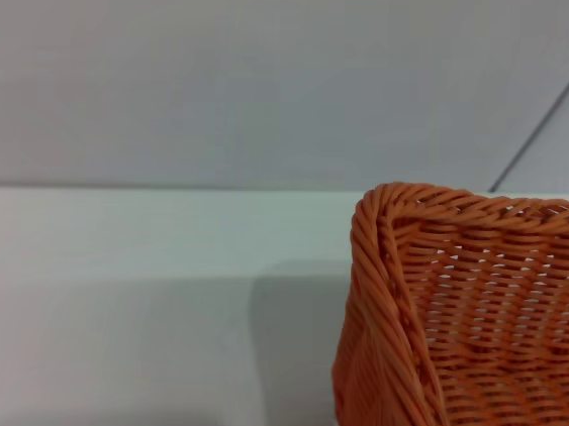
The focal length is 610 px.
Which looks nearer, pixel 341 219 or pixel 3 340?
pixel 3 340

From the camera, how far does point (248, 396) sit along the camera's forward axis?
0.958 ft

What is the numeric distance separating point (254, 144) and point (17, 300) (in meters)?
0.147

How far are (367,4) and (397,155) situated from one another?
11.0 centimetres

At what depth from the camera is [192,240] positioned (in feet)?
1.141

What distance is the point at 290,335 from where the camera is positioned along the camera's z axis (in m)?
0.321

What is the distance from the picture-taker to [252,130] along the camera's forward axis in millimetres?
339

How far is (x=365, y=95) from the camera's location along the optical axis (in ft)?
1.096

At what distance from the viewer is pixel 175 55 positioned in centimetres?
29.3

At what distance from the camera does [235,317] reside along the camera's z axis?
1.053 feet

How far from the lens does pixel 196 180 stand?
1.196ft

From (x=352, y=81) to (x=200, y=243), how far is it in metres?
0.122

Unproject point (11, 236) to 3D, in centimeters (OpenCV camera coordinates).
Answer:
(-14.2, 1.2, 32.0)

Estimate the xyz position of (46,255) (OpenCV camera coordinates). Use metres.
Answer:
(-0.123, 0.022, 0.318)

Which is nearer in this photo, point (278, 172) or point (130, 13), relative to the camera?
point (130, 13)

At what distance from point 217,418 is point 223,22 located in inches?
7.16

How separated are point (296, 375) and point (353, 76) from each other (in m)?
0.156

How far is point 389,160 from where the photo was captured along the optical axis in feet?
1.244

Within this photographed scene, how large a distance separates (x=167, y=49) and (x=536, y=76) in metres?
0.202

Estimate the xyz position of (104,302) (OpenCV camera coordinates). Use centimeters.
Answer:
(-9.0, 4.5, 30.8)
